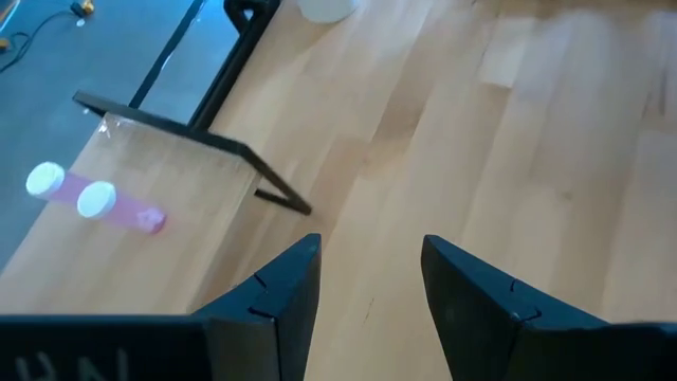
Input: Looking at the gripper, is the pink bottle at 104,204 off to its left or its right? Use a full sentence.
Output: Measured against the claw, the pink bottle at 104,204 lies left.
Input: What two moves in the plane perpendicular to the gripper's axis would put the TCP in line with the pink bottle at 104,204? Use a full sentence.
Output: To center the pink bottle at 104,204 on the tool axis, the gripper moves 17.7 centimetres to the left and 3.3 centimetres down.
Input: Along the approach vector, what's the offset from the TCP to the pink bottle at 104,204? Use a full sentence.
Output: The axial distance from the jaws to the pink bottle at 104,204 is 12.3 centimetres.
